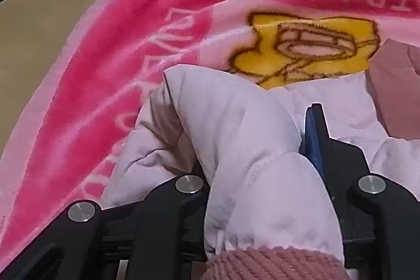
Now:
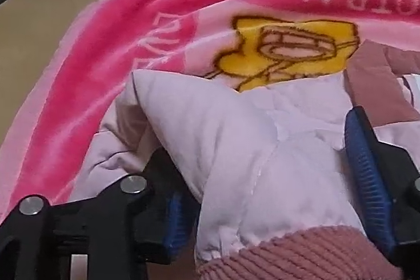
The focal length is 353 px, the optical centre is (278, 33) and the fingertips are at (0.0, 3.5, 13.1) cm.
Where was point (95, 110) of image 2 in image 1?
[103, 110]
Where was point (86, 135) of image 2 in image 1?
[95, 136]
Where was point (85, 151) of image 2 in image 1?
[102, 151]
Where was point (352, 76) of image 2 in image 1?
[374, 77]
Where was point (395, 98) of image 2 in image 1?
[418, 101]
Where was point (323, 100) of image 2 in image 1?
[344, 102]
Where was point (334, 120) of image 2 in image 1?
[356, 123]
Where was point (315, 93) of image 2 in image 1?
[336, 94]
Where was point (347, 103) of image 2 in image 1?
[369, 106]
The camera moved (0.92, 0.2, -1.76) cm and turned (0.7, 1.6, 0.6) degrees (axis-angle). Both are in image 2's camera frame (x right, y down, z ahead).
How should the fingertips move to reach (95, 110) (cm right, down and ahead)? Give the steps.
Same point in image 1: (103, 110)
Lens distortion: too large to triangulate
Estimated depth ≈ 31.9 cm
Right of the camera ≈ -18.7 cm
Down from the camera ≈ 7.8 cm
From the fingertips = (right, down, depth) - fingertips = (-18.7, 7.8, 31.9) - (0.0, 3.5, 13.1) = (-18.7, 4.3, 18.8) cm
If I closed now, would that point be between the fingertips? no
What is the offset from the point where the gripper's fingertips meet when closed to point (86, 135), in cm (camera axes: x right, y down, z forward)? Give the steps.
Same point in image 1: (95, 136)
Lens distortion: too large to triangulate
Estimated depth ≈ 29.5 cm
Right of the camera ≈ -18.6 cm
Down from the camera ≈ 9.9 cm
From the fingertips = (right, down, depth) - fingertips = (-18.6, 9.9, 29.5) - (0.0, 3.5, 13.1) = (-18.6, 6.4, 16.4) cm
If I closed now, would that point be between the fingertips? no
